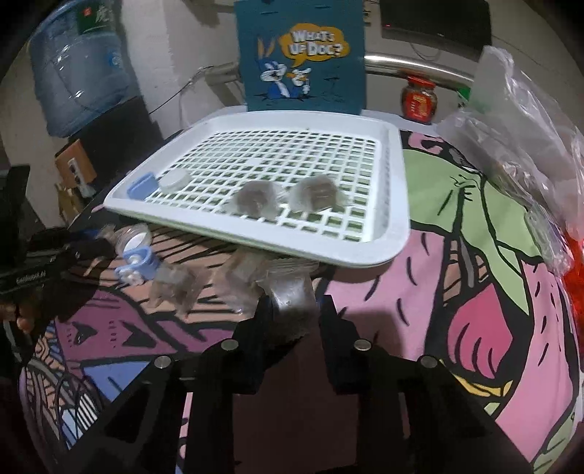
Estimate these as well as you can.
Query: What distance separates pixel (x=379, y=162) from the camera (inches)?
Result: The distance between the lens and pixel (x=379, y=162) is 8.9 inches.
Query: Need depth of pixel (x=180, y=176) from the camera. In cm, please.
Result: Seen from the camera, pixel (x=180, y=176) lies at a depth of 21.9 centimetres.
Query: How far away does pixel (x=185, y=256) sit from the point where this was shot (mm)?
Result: From where the picture was taken, pixel (x=185, y=256) is about 173 millimetres away.
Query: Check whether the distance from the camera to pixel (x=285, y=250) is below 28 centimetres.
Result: Yes.
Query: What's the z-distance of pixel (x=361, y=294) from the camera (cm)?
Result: The distance between the lens and pixel (x=361, y=294) is 13.8 centimetres.
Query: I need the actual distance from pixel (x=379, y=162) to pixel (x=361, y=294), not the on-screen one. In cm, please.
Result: In the real scene, pixel (x=379, y=162) and pixel (x=361, y=294) are separated by 16.0 centimetres, point to point.
